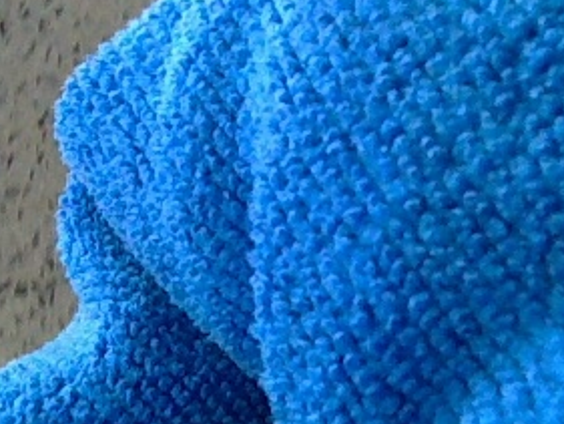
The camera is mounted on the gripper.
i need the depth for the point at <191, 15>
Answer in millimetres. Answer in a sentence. The camera is separated from the point at <191, 15> by 76 millimetres.
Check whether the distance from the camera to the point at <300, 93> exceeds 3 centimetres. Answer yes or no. Yes
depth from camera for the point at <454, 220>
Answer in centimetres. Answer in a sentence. The distance from the camera to the point at <454, 220> is 6.0 centimetres.
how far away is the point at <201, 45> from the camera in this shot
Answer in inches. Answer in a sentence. Relative to the camera, the point at <201, 45> sits at a depth of 2.9 inches.
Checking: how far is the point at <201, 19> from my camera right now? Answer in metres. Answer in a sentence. The z-distance from the camera to the point at <201, 19> is 0.075 metres.
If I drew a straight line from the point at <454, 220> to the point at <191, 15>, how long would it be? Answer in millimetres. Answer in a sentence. Measured in 3D, the distance from the point at <454, 220> to the point at <191, 15> is 33 millimetres.
